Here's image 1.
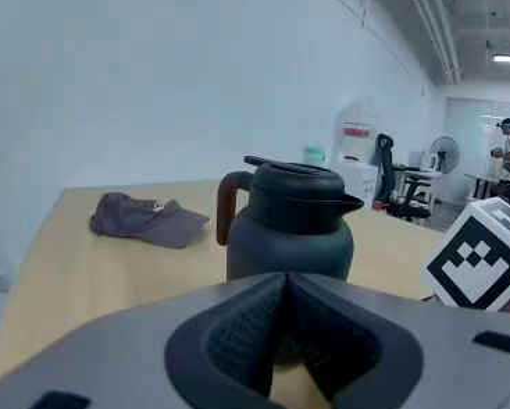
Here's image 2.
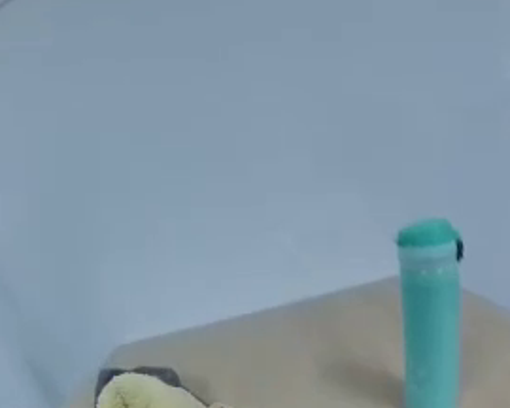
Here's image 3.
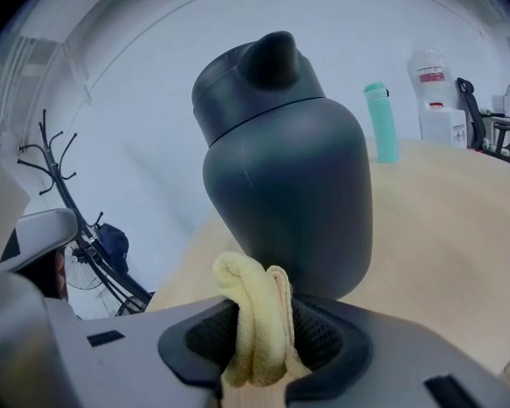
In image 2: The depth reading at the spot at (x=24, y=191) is 861 millimetres.
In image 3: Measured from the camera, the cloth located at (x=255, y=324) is 72 millimetres away.
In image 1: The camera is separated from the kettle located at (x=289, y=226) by 186 millimetres.
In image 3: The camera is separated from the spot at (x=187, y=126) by 875 millimetres.
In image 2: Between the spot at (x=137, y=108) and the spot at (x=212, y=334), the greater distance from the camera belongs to the spot at (x=137, y=108).
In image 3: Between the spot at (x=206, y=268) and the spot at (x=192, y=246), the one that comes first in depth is the spot at (x=206, y=268).
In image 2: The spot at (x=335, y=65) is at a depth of 908 millimetres.
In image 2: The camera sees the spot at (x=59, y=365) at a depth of 827 millimetres.
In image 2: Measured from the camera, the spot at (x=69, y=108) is 878 millimetres away.
